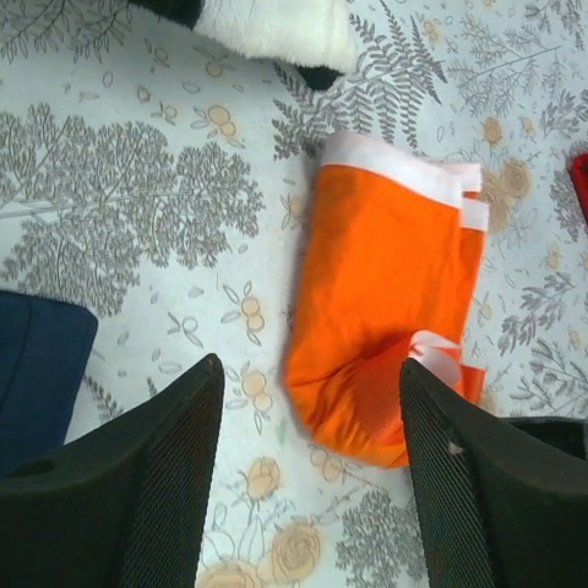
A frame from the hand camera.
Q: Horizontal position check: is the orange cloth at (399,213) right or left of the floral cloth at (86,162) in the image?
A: right
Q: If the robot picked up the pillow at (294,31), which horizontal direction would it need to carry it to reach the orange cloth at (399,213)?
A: right
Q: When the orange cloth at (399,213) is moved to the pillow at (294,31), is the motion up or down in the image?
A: up
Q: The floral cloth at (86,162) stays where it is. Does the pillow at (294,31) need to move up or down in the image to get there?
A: down
